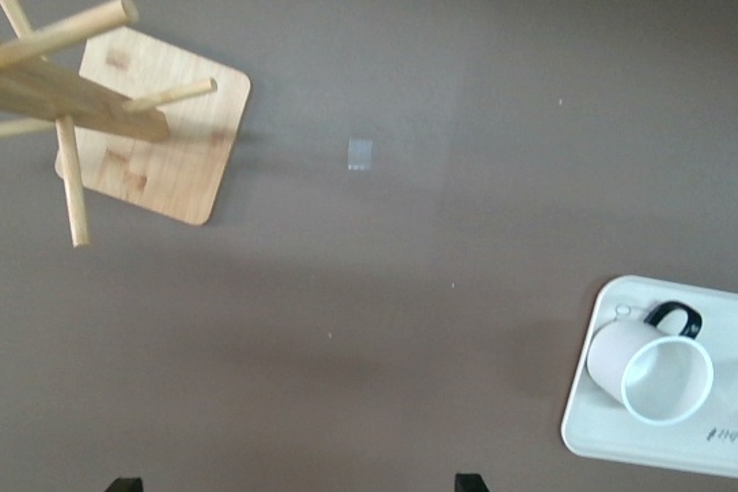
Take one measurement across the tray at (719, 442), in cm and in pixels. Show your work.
Actual span ≈ 22.3 cm
Opposite edges: (661, 466), (688, 286)
Span in the image = √((688 - 661)² + (466 - 286)²) = 182 px
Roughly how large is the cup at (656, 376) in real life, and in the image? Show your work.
Actual span ≈ 11.1 cm
Opposite edges: (636, 322), (675, 423)
Span in the image = √((675 - 636)² + (423 - 322)²) = 108 px
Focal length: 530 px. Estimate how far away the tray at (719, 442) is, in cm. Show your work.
Depth = focal length × actual span / span in the image = 530 × 22.3 / 182 = 64.9 cm
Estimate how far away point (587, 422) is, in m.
0.621
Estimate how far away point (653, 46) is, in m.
0.539
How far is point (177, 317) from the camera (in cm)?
57.5
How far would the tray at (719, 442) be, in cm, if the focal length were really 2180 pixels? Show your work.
Depth = focal length × actual span / span in the image = 2180 × 22.3 / 182 = 267.1 cm
